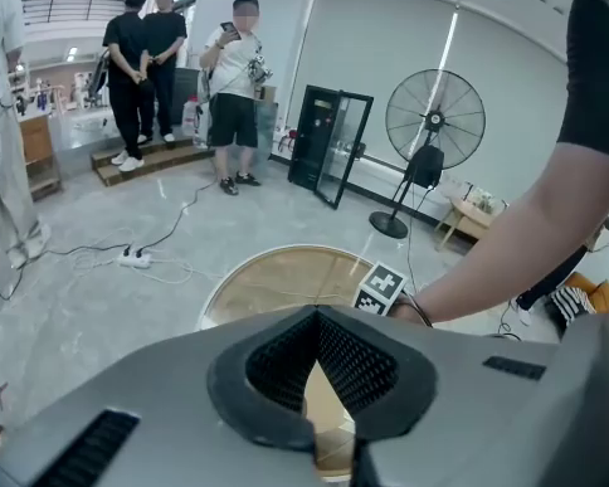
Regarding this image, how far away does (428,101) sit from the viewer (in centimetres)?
98.4

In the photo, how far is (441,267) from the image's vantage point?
1404mm

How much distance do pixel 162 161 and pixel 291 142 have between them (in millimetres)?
1551

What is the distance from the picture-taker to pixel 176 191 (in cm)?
144.5

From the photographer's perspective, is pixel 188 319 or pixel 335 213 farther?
pixel 335 213

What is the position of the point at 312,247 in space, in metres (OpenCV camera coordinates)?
(0.027, 0.013, 0.642)

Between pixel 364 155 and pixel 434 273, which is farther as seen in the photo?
pixel 364 155

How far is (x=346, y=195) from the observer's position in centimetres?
209.4

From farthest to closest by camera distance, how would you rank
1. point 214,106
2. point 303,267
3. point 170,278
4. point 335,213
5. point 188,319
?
point 335,213 → point 214,106 → point 170,278 → point 188,319 → point 303,267

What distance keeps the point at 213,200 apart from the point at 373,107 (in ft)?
6.560

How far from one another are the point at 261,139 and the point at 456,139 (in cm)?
208.9

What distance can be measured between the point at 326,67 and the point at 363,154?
120.8cm

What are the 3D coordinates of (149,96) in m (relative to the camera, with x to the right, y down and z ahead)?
(-1.719, -1.485, 1.327)

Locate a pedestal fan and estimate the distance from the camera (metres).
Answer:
[434, 123], 1.054 metres

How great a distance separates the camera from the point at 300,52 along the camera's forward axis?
1.686m

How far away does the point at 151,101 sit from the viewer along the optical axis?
1392 millimetres

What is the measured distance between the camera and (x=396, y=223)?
1.775 metres

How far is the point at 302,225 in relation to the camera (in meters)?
1.487
